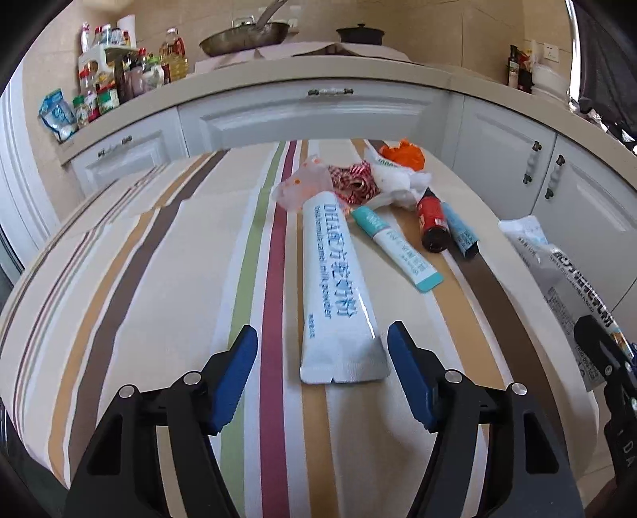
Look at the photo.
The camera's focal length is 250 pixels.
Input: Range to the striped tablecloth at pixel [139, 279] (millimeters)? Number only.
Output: 165
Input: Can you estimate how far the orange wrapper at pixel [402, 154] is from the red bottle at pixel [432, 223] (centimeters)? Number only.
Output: 14.0
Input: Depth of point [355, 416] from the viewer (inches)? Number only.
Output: 3.9
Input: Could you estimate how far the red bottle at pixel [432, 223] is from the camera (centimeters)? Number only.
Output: 16.6
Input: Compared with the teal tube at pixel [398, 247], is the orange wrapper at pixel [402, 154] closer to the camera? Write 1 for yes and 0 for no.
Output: 0
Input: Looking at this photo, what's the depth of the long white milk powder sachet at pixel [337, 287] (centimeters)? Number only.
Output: 12.9
